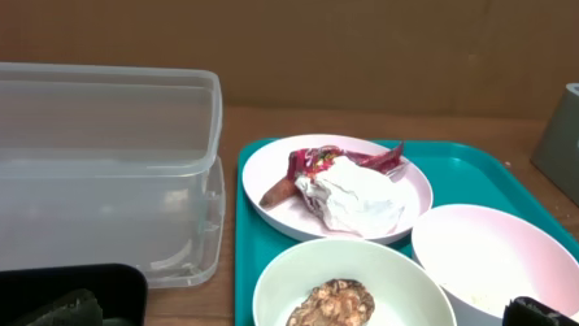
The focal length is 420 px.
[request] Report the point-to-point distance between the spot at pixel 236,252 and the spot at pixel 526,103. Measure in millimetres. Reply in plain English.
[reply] Looks like 542 mm.
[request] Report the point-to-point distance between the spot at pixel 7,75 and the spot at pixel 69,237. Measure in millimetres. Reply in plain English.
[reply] Looks like 205 mm.
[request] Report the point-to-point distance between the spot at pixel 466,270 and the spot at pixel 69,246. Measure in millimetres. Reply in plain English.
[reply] Looks like 290 mm.
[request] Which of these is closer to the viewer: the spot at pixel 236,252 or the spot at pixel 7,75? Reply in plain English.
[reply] It looks like the spot at pixel 236,252 is nearer.
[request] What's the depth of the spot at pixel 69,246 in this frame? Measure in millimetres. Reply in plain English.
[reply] It's 281 mm away.
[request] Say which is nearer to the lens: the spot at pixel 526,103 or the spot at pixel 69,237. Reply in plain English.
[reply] It's the spot at pixel 69,237.
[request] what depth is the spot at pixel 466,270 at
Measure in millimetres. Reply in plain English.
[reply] It's about 326 mm away.
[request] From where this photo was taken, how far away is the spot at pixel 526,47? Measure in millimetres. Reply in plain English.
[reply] Somewhere near 596 mm.
